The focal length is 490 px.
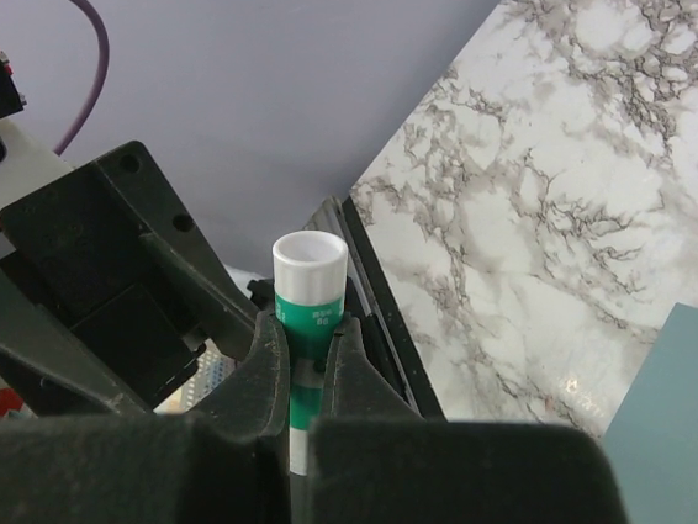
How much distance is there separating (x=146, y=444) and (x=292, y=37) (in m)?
0.69

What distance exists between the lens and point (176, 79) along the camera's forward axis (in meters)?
0.65

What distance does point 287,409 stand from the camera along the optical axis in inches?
3.10

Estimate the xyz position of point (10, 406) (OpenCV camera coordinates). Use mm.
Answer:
(-1500, 639, 2085)

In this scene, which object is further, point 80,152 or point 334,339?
point 80,152

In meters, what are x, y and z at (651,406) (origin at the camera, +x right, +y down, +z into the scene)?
(0.199, 0.095, 0.319)

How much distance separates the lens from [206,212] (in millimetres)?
783

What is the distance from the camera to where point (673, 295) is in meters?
0.34

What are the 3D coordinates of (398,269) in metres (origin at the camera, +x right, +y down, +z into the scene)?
(0.061, 0.009, 0.593)

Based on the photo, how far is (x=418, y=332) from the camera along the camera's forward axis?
0.52 m

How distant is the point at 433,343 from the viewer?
0.50m

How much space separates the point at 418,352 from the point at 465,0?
1.602 ft

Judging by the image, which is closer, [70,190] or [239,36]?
[70,190]

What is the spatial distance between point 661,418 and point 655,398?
0.042 ft

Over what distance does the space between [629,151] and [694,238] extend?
0.10m

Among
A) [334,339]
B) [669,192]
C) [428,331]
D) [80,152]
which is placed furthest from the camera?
[80,152]

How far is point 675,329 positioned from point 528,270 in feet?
0.44

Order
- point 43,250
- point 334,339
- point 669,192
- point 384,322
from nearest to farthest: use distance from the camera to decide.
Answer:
point 334,339, point 43,250, point 669,192, point 384,322

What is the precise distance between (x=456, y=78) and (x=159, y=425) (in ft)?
2.25

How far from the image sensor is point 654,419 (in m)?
0.32

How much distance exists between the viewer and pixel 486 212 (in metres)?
0.51

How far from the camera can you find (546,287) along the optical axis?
418 millimetres

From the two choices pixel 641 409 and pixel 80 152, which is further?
pixel 80 152
